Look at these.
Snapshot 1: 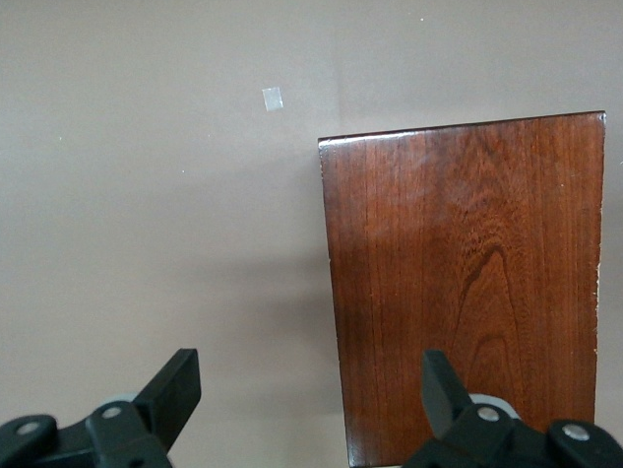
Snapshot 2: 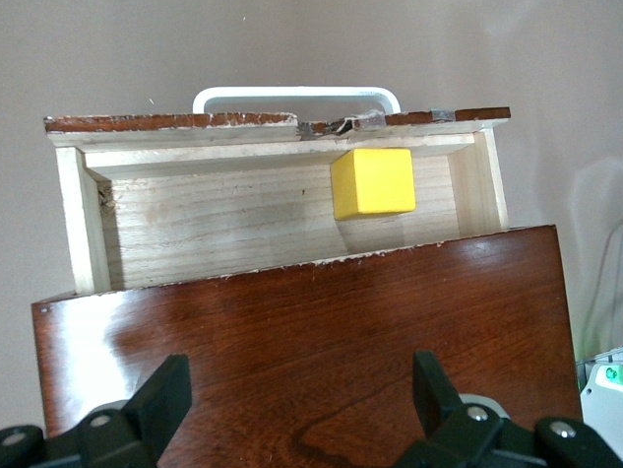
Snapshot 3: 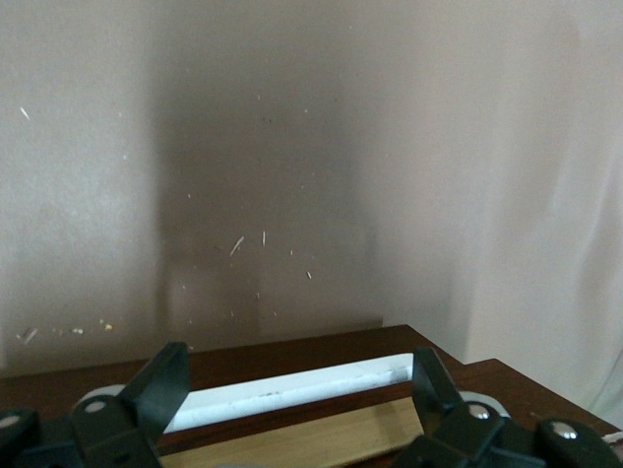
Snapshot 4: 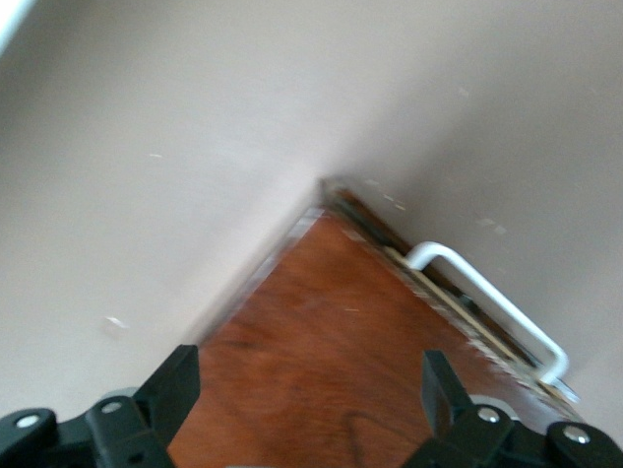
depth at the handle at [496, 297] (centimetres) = 35.8
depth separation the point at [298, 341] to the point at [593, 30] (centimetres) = 14.1
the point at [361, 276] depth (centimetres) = 25.0
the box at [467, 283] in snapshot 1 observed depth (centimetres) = 36.5
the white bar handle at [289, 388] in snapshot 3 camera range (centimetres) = 14.8
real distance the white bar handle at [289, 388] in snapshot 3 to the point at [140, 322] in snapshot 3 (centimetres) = 17.1
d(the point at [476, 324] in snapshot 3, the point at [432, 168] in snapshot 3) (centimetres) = 17.5
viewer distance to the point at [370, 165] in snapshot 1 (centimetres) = 34.7
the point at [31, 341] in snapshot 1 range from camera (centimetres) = 61.1
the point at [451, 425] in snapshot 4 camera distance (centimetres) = 11.1
